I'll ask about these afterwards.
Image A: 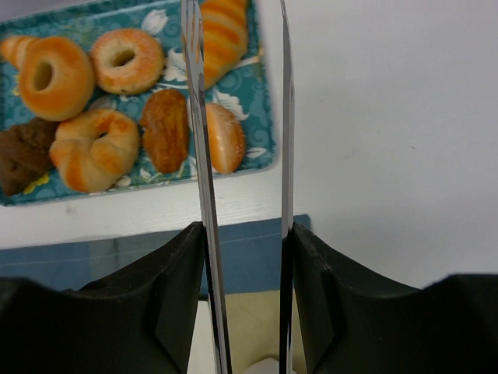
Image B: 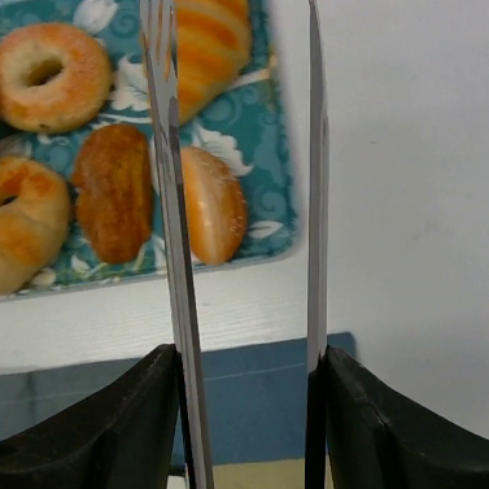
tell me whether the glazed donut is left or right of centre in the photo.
Left
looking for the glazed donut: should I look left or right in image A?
Left
